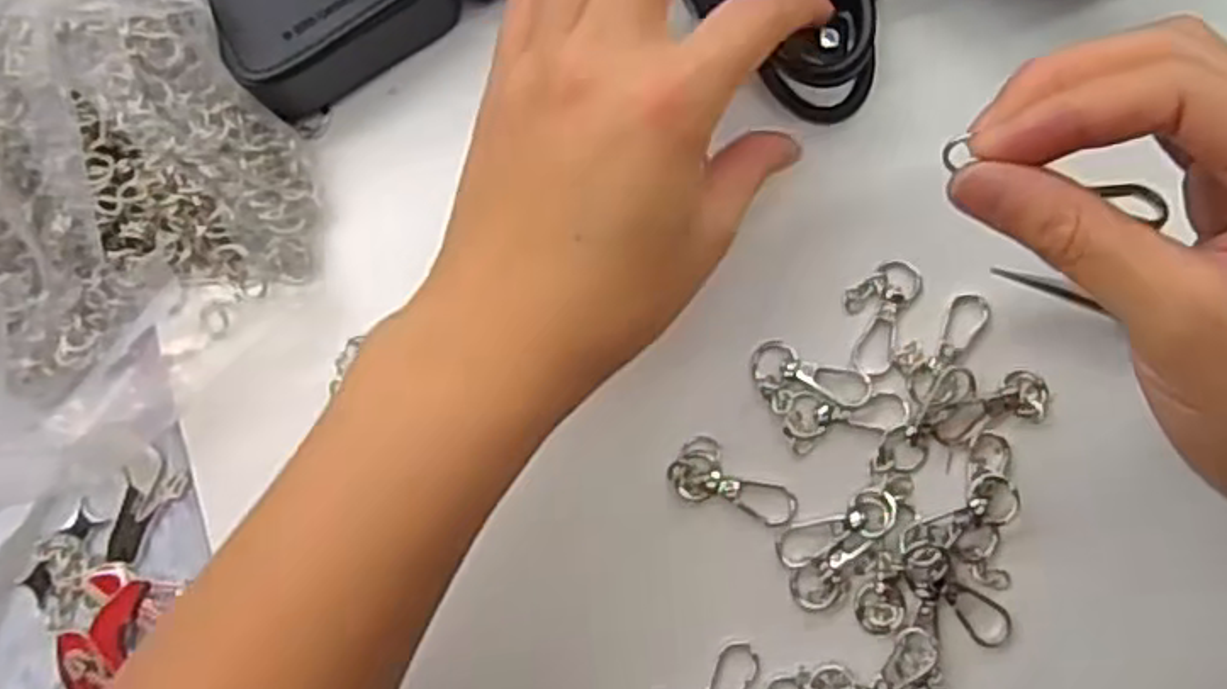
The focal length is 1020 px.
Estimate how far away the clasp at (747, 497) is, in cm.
32.7
